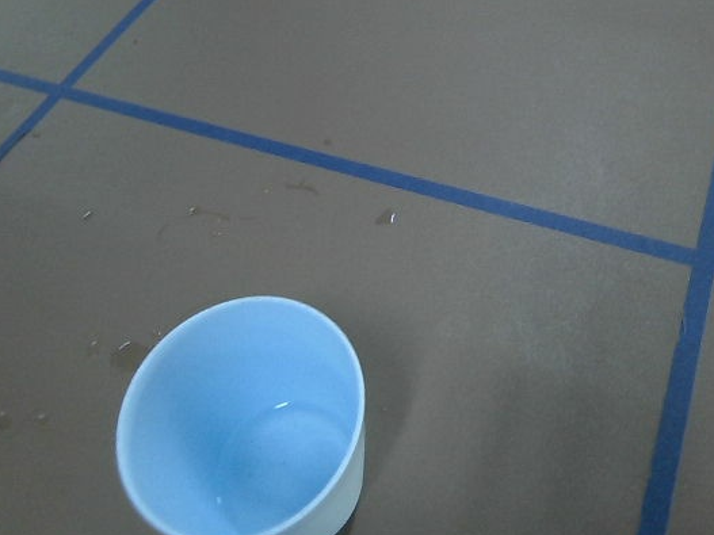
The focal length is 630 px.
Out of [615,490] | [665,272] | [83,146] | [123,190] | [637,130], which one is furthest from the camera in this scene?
[83,146]

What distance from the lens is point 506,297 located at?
0.295 metres

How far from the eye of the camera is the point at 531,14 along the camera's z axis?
402 mm

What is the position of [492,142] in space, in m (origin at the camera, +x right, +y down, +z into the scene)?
(0.076, -0.070, 0.348)

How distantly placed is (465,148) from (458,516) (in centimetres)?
19.5

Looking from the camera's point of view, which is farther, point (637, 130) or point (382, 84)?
point (382, 84)

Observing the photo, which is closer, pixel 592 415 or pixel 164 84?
pixel 592 415

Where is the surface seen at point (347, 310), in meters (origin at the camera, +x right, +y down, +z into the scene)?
(-0.004, 0.021, 0.302)

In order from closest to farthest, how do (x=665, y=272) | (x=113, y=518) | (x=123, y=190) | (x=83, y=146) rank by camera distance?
1. (x=113, y=518)
2. (x=665, y=272)
3. (x=123, y=190)
4. (x=83, y=146)

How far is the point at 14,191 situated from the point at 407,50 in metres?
0.251

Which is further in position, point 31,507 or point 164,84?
point 164,84

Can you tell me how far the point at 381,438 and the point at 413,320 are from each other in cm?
5.8

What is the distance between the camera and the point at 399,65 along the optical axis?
39.1 centimetres

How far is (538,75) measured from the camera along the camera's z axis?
37.1 cm

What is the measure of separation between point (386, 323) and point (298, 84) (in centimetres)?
17.8

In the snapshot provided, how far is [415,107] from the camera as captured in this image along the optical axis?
14.54 inches

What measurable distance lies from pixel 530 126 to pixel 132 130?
0.784ft

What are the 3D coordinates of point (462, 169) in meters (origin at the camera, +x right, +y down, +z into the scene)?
(0.058, -0.053, 0.340)

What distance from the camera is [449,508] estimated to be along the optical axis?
0.815 ft

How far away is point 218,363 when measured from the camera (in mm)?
236

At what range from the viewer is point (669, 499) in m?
0.240

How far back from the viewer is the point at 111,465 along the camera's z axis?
0.905 ft

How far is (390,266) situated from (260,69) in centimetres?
17.5
